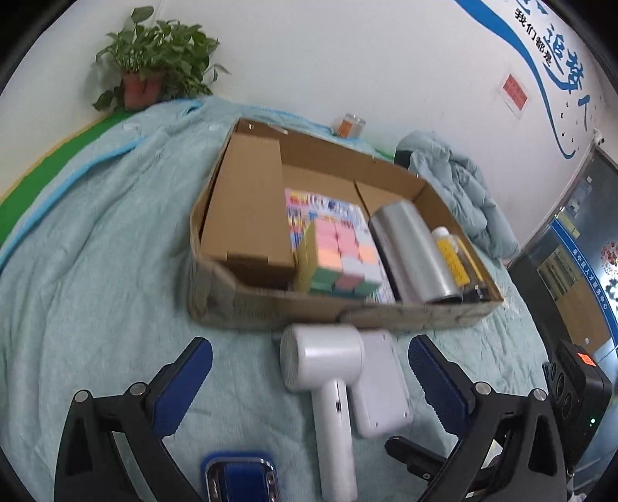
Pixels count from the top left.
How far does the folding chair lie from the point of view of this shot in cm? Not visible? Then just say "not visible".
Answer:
not visible
Give the pixel coordinates of a brown carton. Not visible? Then just say "not visible".
Answer:
[247, 216]
Note to self: check how much farther the point at [330, 155] is from the camera than the point at [215, 258]. Measure in cm.
Answer:
25.2 cm
Measure the point at [185, 261] to the bundled jacket at [464, 192], straight line. Measure in cm. Not visible? Then just say "not visible".
Answer:
64.9 cm
Where in the image do you see the yellow-labelled bottle, and how far from the camera (in cm)? Not visible? Then just say "not visible".
Answer:
[452, 258], 27.8 cm
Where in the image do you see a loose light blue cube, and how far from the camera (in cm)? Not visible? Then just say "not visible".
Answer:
not visible
Do you see a cardboard box anywhere? Write 1 for yes and 0 for no.
Answer:
1
